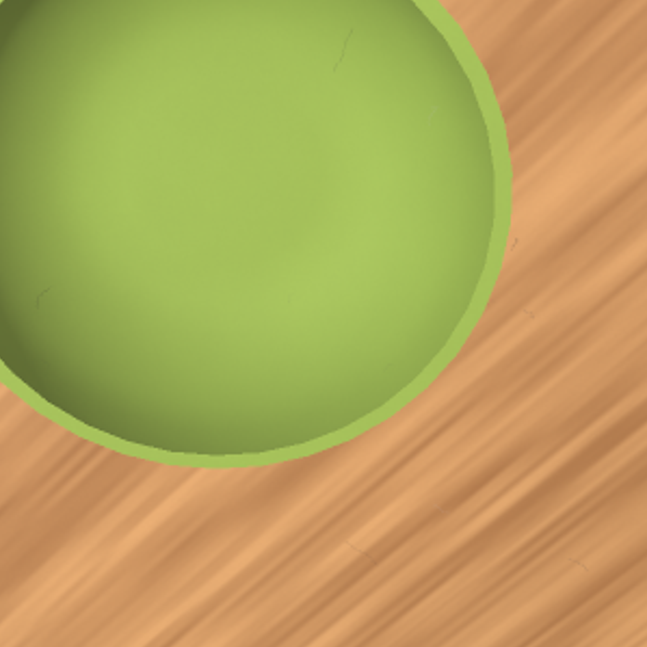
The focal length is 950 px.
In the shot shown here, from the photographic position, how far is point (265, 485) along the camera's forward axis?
0.221 metres

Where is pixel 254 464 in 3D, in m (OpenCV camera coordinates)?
(-0.013, 0.027, 0.184)

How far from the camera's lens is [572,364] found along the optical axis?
0.211 metres

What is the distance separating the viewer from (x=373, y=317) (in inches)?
7.46

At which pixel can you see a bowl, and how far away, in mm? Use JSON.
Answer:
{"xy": [210, 182], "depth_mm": 185}

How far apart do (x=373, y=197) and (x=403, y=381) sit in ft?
0.120

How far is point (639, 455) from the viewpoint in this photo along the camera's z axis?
222mm

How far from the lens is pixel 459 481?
0.730ft

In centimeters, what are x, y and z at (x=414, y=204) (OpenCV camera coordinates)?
(1.7, -2.3, 18.2)

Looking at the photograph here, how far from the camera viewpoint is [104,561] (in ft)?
0.747

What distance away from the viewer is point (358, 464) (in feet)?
0.719

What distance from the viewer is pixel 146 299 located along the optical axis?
0.193 metres
